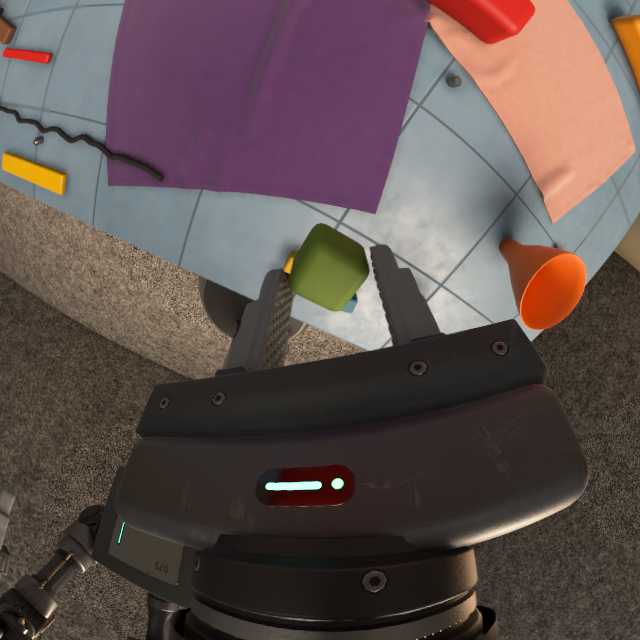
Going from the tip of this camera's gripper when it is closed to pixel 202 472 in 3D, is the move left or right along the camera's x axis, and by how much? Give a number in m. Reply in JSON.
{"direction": "left", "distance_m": 0.031}

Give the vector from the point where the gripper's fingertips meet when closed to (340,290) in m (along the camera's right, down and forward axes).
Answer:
(0.005, 0.012, -0.013)

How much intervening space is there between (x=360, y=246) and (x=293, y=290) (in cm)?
4.5

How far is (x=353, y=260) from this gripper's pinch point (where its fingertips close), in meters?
0.02

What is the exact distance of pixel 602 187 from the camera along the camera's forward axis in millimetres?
321

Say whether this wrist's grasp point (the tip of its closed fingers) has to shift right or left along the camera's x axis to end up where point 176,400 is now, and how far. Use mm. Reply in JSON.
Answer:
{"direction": "left", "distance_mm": 47}

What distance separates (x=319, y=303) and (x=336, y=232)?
0.04 m

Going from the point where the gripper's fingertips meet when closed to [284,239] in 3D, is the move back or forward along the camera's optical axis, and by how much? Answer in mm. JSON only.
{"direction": "forward", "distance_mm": 318}

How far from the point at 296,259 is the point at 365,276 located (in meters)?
0.04

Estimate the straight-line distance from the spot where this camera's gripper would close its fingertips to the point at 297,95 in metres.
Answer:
0.34

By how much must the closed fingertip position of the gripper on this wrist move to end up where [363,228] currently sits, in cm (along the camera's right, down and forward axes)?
(6.9, -13.0, 30.1)

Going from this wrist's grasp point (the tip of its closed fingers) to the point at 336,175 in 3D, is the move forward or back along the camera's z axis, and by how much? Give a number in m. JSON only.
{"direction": "forward", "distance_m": 0.241}

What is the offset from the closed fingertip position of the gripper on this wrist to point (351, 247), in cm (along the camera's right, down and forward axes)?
(1.1, -1.1, -1.2)

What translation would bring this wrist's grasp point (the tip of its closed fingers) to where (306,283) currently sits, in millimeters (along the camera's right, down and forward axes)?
(-12, 8, -15)

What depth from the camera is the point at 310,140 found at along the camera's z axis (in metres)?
0.36

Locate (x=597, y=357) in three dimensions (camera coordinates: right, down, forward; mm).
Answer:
(1619, 219, 1018)

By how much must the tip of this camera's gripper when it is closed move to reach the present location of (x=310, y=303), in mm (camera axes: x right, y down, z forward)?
(-24, -7, 404)

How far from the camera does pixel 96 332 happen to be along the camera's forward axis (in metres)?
1.66

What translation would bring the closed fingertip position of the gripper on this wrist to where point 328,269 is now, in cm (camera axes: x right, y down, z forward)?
(-0.1, 0.2, -2.0)

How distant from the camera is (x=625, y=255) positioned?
32.68 inches
